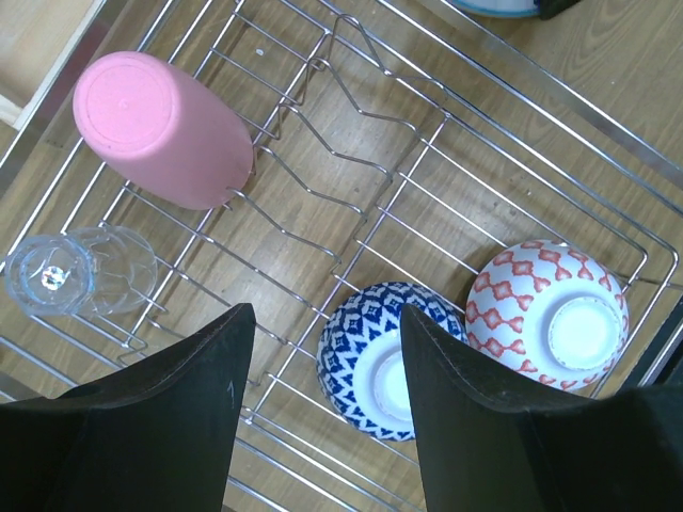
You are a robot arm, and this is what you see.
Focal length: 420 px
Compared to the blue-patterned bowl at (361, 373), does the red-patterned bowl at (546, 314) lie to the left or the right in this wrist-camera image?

Right

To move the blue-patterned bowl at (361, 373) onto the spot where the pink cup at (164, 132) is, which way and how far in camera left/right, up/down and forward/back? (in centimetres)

Left: 9.7 cm; up: 13.4 cm; back: 6.9 cm

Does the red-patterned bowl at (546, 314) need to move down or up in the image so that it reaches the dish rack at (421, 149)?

Up

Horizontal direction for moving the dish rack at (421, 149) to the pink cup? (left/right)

Left

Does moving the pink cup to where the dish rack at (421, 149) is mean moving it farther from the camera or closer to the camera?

Farther

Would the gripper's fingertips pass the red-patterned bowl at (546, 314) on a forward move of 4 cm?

No

